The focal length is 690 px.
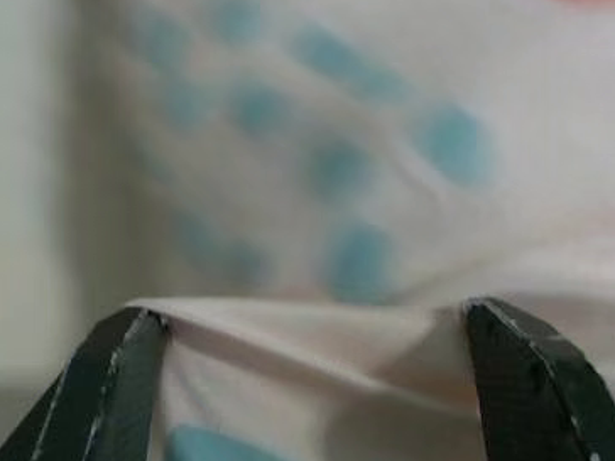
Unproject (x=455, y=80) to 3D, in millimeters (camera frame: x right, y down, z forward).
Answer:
(27, -27, 128)

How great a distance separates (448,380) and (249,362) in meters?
0.032

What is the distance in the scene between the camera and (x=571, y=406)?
0.082 m

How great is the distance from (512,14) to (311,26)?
0.126 ft

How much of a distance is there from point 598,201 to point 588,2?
0.042 m

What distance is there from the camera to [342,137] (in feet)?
0.427

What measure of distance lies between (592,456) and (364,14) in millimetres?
93

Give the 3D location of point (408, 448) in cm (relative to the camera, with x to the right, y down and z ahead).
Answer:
(1.6, 3.6, 11.3)

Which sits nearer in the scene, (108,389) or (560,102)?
(108,389)

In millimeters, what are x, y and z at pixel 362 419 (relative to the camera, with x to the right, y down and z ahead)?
(9, 31, 113)

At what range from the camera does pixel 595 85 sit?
0.426 ft

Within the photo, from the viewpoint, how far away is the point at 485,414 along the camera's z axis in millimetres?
101

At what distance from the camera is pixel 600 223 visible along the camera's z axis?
120mm

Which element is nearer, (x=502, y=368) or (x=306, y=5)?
(x=502, y=368)

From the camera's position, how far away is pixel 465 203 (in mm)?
121

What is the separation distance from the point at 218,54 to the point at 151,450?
0.084m

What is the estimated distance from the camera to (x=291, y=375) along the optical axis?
0.368 feet

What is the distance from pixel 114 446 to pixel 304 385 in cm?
3.9

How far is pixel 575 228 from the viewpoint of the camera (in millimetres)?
119

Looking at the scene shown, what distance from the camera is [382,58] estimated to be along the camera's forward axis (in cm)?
13.3

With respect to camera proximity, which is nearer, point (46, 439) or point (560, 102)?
point (46, 439)
